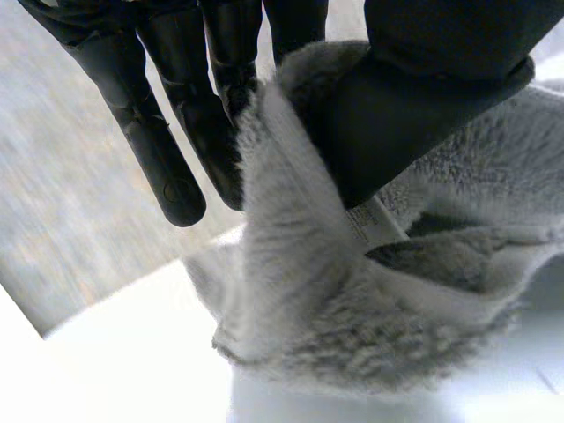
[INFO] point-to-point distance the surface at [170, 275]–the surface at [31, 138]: 30 cm
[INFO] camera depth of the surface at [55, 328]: 56 cm
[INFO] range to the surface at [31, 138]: 52 cm
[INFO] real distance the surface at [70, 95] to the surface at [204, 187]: 25 cm
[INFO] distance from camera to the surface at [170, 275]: 52 cm
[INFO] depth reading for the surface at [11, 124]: 51 cm
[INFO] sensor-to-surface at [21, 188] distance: 53 cm
